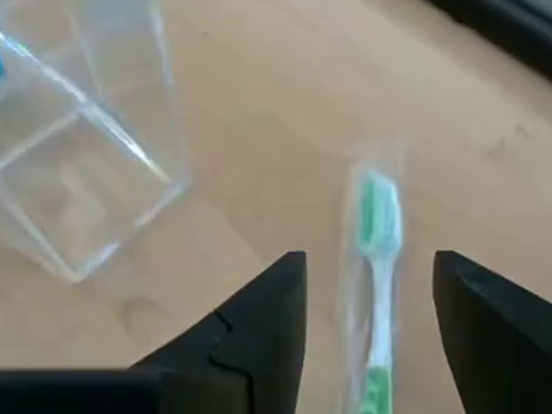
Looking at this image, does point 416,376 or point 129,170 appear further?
point 129,170

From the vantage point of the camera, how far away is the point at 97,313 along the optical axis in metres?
0.159

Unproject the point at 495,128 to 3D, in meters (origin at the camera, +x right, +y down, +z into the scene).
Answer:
(0.094, -0.034, 0.200)

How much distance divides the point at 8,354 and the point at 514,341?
0.142m

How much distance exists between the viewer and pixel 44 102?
204mm

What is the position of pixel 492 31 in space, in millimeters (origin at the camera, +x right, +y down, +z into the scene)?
(104, -84, 223)

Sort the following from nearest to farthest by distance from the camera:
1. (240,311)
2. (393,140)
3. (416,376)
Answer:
(240,311) < (416,376) < (393,140)

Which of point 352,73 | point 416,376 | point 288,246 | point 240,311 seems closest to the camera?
point 240,311

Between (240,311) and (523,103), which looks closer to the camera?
(240,311)

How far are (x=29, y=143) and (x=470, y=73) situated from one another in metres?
0.189

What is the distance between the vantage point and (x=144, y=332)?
15.6 centimetres

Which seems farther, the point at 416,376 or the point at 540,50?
the point at 540,50

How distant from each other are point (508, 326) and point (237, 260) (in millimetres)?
110

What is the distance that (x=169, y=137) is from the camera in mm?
196

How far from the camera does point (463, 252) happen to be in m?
0.170

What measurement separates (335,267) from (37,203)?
0.350 ft

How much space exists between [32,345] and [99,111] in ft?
0.305

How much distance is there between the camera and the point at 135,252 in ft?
0.558

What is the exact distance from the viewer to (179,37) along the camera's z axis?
0.227 m

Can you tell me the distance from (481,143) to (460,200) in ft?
0.106

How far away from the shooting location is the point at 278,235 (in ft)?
0.570

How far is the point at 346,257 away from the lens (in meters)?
0.170

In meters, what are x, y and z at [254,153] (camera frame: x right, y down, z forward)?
(-0.008, -0.021, 0.192)
